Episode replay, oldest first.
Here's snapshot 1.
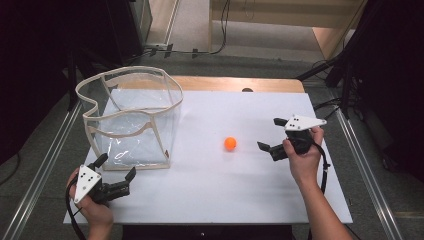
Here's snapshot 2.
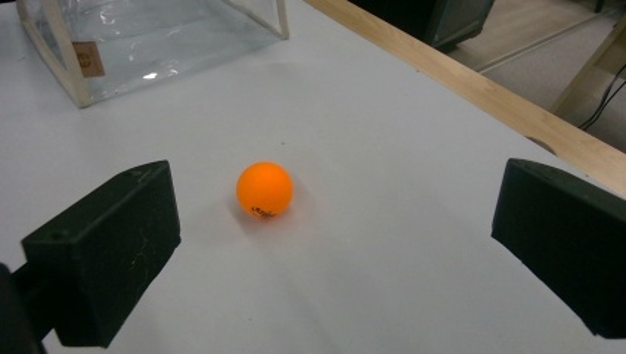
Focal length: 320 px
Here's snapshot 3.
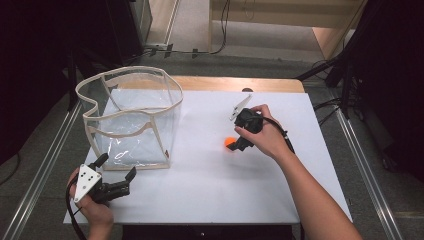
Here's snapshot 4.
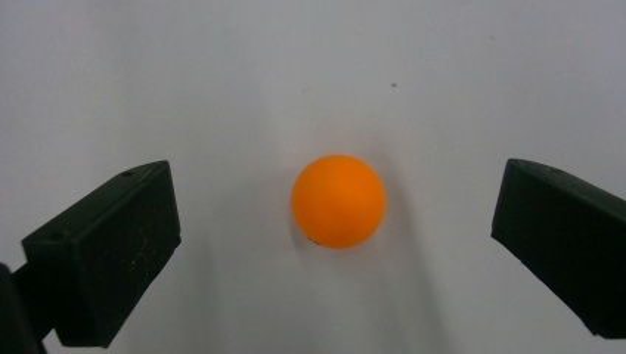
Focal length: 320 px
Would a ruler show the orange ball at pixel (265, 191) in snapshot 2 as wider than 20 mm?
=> Yes.
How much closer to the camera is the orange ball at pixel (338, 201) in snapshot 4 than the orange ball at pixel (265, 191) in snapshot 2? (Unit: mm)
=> 89
